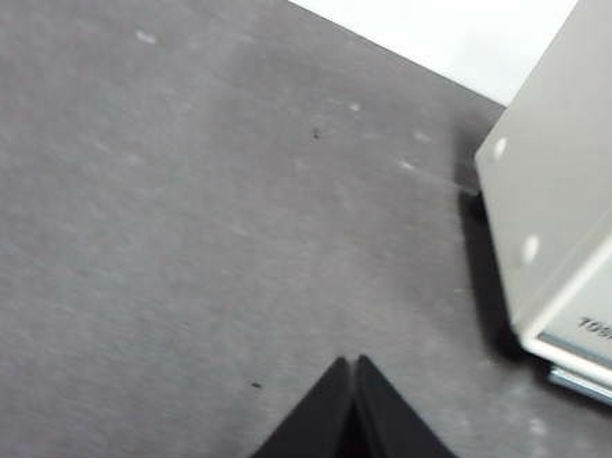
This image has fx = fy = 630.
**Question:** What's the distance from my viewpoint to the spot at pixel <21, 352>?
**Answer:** 23.8 cm

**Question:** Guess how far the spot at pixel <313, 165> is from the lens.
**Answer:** 43.3 cm

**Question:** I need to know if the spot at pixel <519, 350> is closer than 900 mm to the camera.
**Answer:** yes

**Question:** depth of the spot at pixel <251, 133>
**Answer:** 43.3 cm

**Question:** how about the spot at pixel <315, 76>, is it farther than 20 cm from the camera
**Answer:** yes

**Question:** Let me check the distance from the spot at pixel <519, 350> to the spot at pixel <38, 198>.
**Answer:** 26.9 cm

